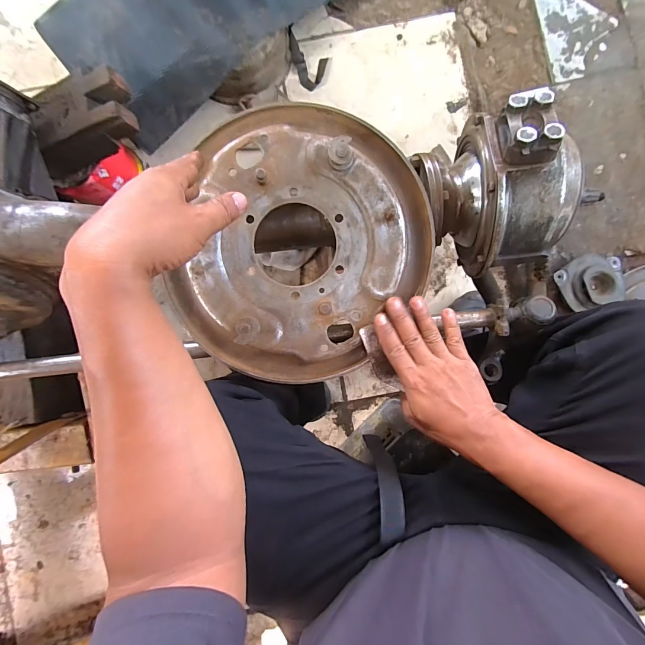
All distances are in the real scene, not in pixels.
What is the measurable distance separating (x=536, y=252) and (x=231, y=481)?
420 millimetres

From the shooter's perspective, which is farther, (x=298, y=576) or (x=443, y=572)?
(x=298, y=576)

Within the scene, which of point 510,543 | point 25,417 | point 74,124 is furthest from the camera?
point 25,417

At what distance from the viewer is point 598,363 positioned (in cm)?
32.2

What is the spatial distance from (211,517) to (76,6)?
0.912 meters

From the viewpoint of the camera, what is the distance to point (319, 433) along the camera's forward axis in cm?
73.8

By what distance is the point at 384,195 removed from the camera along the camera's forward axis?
36.8 cm

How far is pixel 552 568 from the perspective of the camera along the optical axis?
267 mm

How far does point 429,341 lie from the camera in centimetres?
36.4

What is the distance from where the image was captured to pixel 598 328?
1.136ft

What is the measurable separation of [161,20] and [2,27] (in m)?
0.438

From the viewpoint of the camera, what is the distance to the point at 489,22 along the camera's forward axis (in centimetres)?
72.6

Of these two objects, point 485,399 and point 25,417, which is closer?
point 485,399

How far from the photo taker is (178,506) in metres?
0.213

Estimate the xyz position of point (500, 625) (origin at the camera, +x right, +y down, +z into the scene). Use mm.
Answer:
(117, 198, 216)

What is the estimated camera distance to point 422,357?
1.169ft

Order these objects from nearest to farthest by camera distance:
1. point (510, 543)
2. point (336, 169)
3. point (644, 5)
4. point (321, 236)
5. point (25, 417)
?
point (510, 543), point (336, 169), point (321, 236), point (25, 417), point (644, 5)

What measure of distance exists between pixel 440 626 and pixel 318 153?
0.424 metres

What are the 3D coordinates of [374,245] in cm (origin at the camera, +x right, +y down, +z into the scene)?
(5.8, -8.6, 37.2)

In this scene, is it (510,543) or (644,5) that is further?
(644,5)

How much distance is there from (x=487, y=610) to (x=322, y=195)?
1.269 feet

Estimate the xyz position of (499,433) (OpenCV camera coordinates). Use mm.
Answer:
(166, 104, 309)

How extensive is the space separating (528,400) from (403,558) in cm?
21.8
